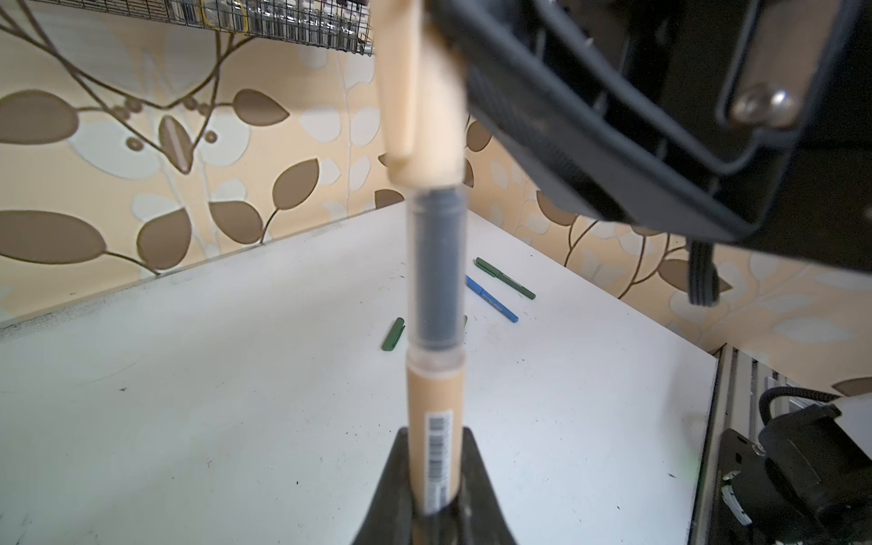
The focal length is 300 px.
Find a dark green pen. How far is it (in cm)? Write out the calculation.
Pixel: (483, 264)
Opposite edges: (475, 259), (534, 297)
Span in pixels = √((534 − 475)² + (297 − 259)²) = 70 px
Physical span ≈ 13.4 cm
Depth = focal length × physical span ÷ span in pixels = 300 × 13.4 ÷ 70 = 57.4 cm
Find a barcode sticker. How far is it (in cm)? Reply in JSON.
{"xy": [437, 421], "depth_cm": 5.7}
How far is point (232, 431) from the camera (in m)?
0.33
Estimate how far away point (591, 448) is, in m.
0.38
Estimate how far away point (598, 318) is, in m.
0.57
